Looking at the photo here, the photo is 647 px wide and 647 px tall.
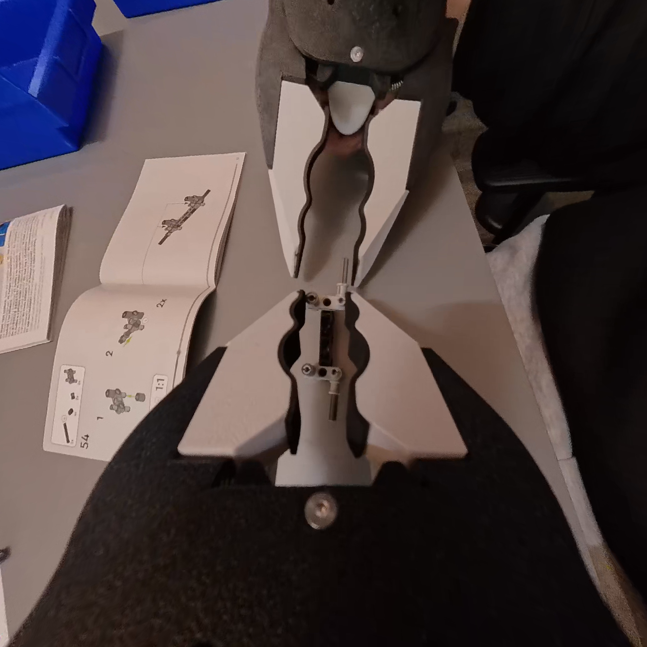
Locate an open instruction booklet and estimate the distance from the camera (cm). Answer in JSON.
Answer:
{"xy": [168, 280], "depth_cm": 21.7}

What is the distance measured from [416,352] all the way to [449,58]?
14.5 centimetres

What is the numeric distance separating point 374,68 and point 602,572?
30.1cm

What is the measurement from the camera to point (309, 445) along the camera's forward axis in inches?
6.62

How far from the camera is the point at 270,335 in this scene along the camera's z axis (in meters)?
0.10

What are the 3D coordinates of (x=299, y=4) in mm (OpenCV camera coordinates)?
(-11, -144, 123)

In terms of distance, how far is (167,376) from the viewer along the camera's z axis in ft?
0.59

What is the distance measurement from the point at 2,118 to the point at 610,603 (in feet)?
1.88

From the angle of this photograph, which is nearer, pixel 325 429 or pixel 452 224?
pixel 325 429

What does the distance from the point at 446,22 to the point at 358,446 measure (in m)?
0.19

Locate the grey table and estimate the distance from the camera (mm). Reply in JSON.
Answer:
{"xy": [210, 105], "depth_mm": 277}

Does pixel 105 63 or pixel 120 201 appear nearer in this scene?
pixel 120 201

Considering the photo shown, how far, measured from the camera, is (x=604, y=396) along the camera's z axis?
16.1 centimetres

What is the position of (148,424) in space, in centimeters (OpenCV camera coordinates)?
(-4.5, 2.6, 6.9)

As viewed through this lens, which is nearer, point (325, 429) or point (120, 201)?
point (325, 429)

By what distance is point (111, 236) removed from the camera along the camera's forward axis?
0.801ft

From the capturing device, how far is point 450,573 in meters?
0.04

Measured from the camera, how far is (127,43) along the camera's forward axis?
1.100 feet

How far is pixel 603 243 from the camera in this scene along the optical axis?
0.19 metres

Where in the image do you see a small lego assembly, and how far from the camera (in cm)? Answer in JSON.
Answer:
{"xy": [327, 332], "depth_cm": 16.9}
